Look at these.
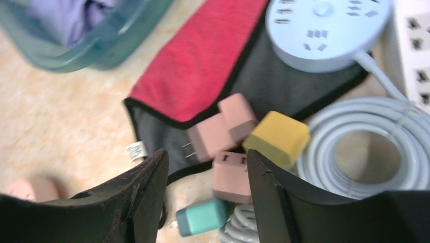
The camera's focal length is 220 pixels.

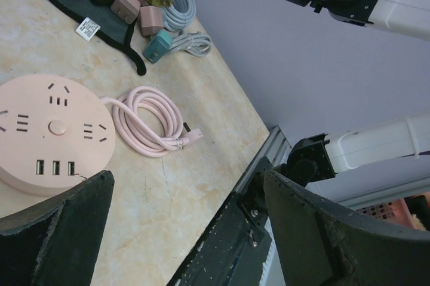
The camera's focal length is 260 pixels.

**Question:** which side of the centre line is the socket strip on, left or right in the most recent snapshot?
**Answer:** left

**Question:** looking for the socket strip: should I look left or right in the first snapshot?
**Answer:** right

